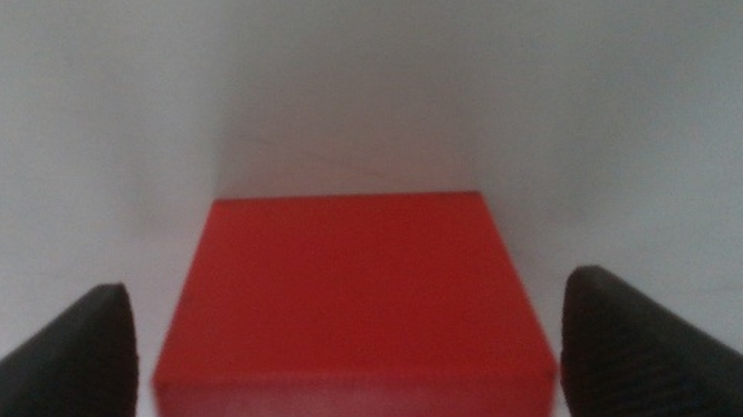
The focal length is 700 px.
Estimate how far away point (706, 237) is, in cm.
15.5
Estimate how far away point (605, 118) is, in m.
0.144
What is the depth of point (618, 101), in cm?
14.3
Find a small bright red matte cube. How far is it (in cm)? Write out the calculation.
Position in the image: (355, 327)
Opposite edges: (176, 311), (531, 311)
Apparent size = 531 - 176 = 355 px
Actual size ≈ 5.7 cm
Depth = focal length × actual size / apparent size = 700 × 5.7 / 355 = 11.2 cm
